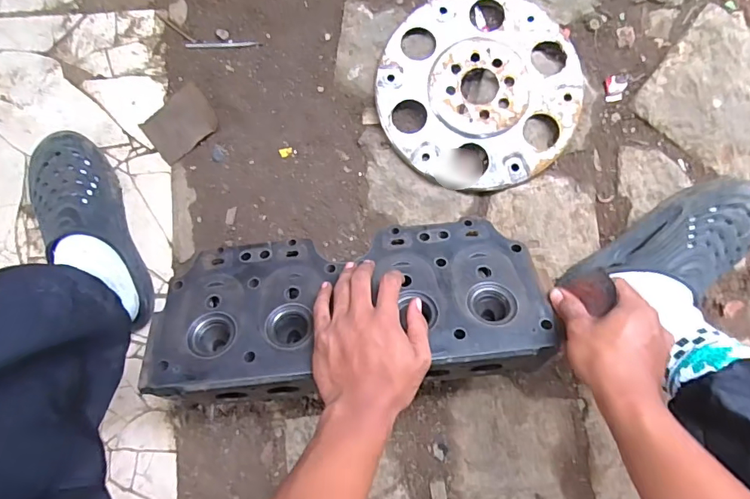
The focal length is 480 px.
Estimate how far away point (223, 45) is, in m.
0.674
